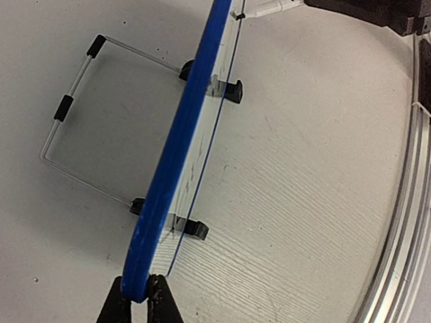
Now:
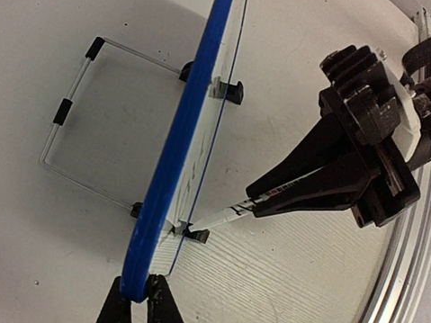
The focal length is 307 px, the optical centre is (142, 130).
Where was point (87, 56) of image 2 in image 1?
[89, 53]
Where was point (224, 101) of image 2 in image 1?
[223, 99]
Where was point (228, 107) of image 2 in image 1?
[226, 105]
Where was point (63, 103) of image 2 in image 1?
[64, 100]
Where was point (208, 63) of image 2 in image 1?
on the gripper
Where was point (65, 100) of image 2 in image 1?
[66, 96]
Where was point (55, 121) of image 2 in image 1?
[56, 117]
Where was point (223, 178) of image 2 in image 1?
[222, 175]
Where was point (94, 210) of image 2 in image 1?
[93, 207]
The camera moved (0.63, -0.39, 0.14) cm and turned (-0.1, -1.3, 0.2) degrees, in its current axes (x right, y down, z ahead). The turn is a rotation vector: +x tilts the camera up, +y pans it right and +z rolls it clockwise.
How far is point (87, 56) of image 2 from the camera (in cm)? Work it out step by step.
Same point in image 1: (89, 53)
Lens distortion: small
Without the rotation = (89, 53) rotated by (0.1, 1.3, -0.2) degrees = (96, 53)
Shift in x = 96 - 87 = 9 px, too small to triangulate
Depth by eye: about 33.7 cm
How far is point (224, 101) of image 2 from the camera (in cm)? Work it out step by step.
Same point in image 1: (223, 99)
Lens distortion: small
Without the rotation = (223, 99) rotated by (0.1, 1.3, -0.2) degrees = (230, 98)
Shift in x = 230 - 224 = 6 px, too small to triangulate
Depth by eye: about 33.4 cm
